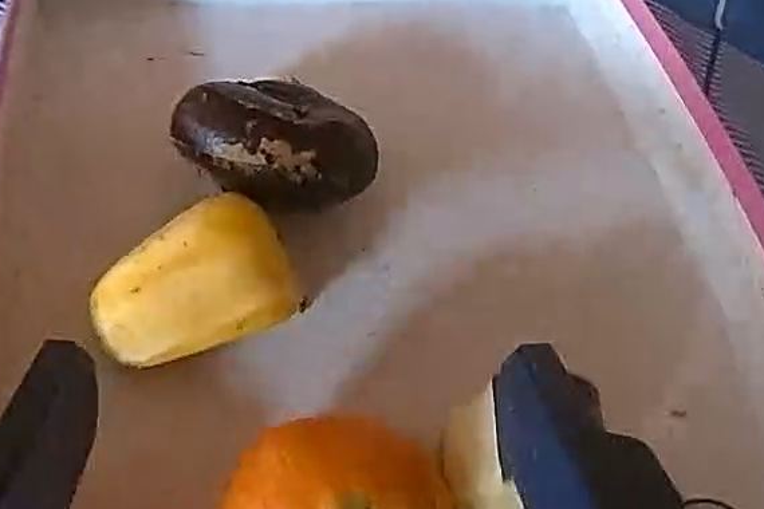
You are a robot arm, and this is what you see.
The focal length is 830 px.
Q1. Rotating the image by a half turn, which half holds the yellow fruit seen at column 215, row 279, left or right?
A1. Right.

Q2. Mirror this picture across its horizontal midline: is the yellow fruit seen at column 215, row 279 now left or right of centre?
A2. Left.

